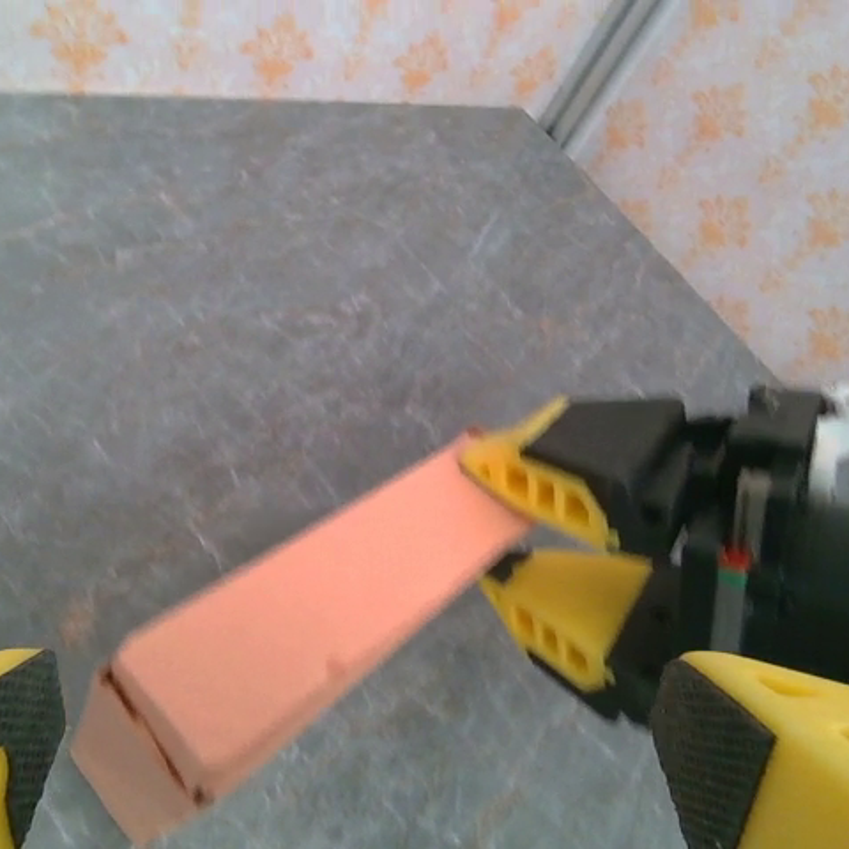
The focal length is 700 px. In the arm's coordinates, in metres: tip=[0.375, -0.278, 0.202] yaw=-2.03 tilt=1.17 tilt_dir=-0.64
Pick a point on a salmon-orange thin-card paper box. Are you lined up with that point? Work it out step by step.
Salmon-orange thin-card paper box: at (214, 685)
Spot straight below the gripper: (218, 806)
Offset right in the picture: about -0.005 m
Offset up in the picture: about 0.024 m
Picture right, in the arm's axes = (cos(yaw), sin(yaw)) = (cos(-2.03), sin(-2.03)) = (-0.443, -0.896)
Picture up, in the arm's axes = (-sin(yaw), cos(yaw)) = (0.896, -0.443)
Move = offset right * picture right + offset up * picture up = -0.005 * (-0.443, -0.896) + 0.024 * (0.896, -0.443) = (0.024, -0.006) m
New position = tip + move = (0.375, -0.278) + (0.024, -0.006) = (0.399, -0.284) m
Distance to move = sqrt(0.024^2 + (-0.006)^2) = 0.025 m
Lined up (within 0.02 m)? 0.025 >= 0.02, so no
